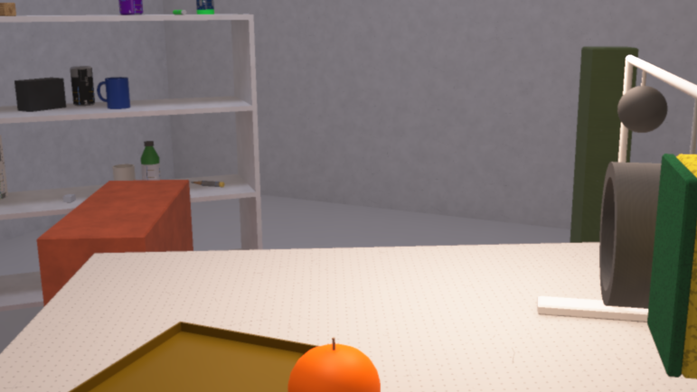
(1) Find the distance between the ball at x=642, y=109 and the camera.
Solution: 0.660 metres.
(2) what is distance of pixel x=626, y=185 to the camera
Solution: 0.462 metres.
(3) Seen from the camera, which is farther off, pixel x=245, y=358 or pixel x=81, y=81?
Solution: Pixel x=81, y=81.
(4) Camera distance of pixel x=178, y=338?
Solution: 0.790 metres.
